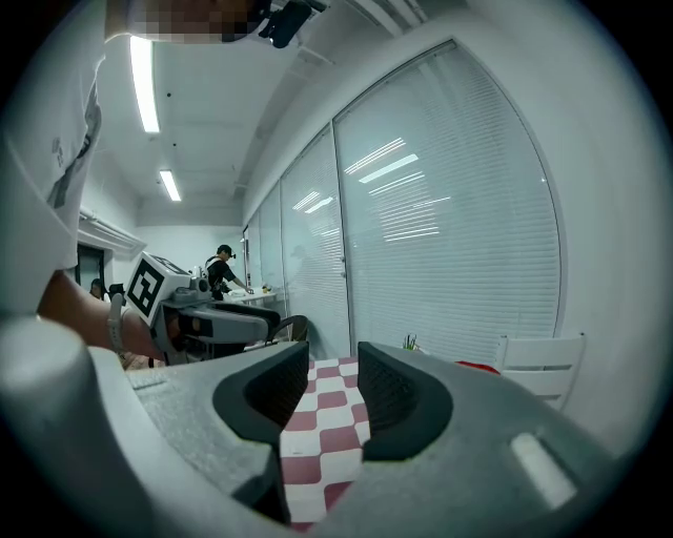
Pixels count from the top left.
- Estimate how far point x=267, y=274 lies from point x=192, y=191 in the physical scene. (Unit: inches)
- approximately 123.9 inches
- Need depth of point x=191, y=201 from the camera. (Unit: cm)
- approximately 315.0 centimetres
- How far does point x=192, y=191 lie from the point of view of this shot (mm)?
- approximately 2983 millimetres
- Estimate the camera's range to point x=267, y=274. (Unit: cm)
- approximately 252.3 centimetres
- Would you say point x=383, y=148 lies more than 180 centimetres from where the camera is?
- no
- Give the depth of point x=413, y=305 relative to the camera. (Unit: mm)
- approximately 737 millimetres
